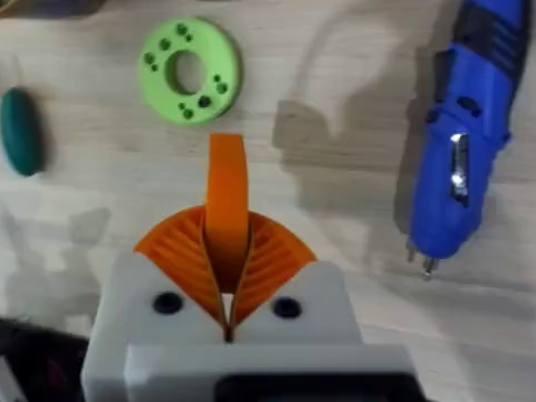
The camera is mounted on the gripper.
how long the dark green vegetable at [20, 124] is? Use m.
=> Roughly 0.088 metres.
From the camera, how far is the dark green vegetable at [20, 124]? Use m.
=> Roughly 0.405 metres.
